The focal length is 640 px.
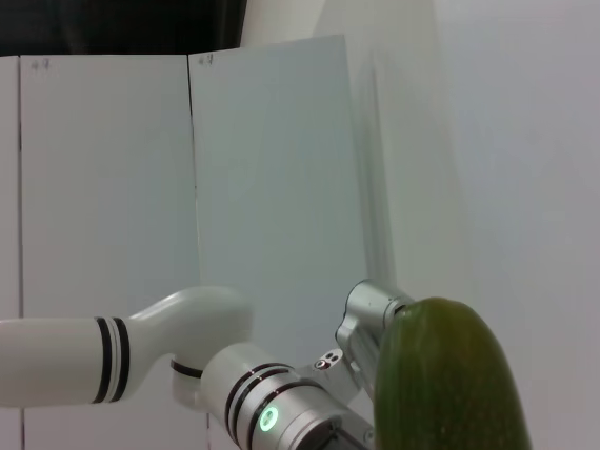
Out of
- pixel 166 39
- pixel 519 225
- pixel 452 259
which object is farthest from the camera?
pixel 166 39

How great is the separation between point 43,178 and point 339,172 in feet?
2.16

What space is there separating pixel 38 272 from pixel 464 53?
3.341 feet

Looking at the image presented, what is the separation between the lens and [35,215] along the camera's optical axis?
142.1 cm

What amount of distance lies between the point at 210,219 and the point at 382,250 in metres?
0.40

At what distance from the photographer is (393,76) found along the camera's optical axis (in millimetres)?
1147

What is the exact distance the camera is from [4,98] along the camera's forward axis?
4.765 ft

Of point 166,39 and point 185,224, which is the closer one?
point 185,224

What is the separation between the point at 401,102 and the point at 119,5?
3821 mm

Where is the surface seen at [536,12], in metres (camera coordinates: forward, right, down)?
(0.686, 0.251, -0.227)

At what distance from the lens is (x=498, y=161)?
0.79 m

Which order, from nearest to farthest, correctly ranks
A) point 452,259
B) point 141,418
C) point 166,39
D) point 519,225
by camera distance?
point 519,225, point 452,259, point 141,418, point 166,39

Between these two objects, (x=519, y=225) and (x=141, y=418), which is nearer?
(x=519, y=225)

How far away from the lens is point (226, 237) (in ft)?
4.60

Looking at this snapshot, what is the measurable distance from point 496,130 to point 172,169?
84.4 cm

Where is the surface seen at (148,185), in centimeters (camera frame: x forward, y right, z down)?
(144.0, -34.0, -8.9)

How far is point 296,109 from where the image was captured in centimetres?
142.0

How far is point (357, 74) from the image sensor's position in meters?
1.37

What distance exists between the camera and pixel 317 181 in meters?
1.39

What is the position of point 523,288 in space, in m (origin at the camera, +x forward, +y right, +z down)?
(0.750, 0.262, 0.075)

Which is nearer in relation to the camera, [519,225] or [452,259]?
[519,225]

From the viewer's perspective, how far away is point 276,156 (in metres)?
1.41

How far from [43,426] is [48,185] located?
0.52 metres
